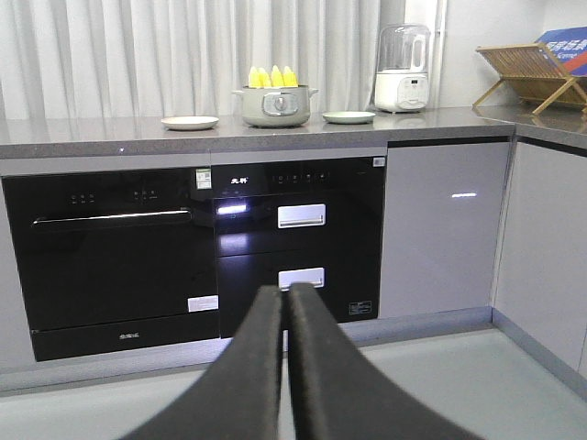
estimated depth of the counter at (101, 137) = 4.5 ft.
estimated depth of the spot at (523, 168) = 5.1 ft.
estimated depth of the spot at (72, 20) = 6.0 ft.
estimated depth of the spot at (61, 423) = 4.5 ft.
